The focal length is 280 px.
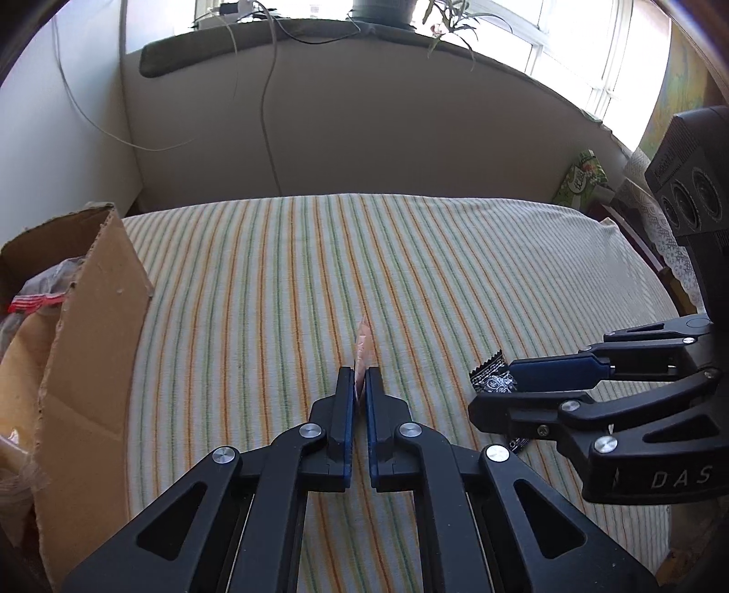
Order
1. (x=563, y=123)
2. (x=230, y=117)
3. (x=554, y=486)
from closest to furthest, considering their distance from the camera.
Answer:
(x=554, y=486) < (x=230, y=117) < (x=563, y=123)

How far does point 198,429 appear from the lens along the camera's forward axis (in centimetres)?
10.0

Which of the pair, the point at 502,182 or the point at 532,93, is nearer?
the point at 532,93

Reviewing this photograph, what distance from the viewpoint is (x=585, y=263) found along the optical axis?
223 mm

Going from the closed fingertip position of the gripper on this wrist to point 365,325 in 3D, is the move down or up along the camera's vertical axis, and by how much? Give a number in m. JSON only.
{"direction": "up", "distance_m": 0.023}

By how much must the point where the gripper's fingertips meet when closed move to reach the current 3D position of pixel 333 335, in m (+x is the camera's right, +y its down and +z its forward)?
(-0.013, -0.019, 0.010)

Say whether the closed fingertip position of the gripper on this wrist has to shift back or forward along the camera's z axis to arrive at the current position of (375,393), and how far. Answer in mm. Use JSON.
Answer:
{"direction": "back", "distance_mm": 30}

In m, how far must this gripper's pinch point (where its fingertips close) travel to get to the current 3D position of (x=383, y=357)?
0.016

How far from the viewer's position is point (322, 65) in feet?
1.166

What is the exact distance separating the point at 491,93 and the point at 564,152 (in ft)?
1.172

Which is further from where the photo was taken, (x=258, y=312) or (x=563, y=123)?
(x=563, y=123)

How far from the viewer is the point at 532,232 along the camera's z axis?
233 mm

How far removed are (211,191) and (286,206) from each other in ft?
1.371

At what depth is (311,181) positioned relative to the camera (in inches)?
21.13

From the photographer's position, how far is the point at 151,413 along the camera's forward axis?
0.099 m

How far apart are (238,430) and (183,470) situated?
0.034 metres

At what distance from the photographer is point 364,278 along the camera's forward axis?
16.7 cm

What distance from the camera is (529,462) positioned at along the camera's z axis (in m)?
0.107

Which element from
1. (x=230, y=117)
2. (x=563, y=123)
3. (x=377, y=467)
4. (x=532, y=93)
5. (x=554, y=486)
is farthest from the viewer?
(x=563, y=123)

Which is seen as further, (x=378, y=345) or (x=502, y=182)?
(x=502, y=182)

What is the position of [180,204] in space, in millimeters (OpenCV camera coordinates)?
(-390, -215, 496)

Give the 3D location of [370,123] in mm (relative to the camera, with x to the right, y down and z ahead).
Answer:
(22, -348, 465)

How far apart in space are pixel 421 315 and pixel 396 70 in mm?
494

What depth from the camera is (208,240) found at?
17.1 cm

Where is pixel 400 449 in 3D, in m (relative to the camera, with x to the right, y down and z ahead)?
(0.012, 0.043, 0.074)

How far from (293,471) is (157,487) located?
0.082m

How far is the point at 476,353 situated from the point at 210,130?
1.805 ft
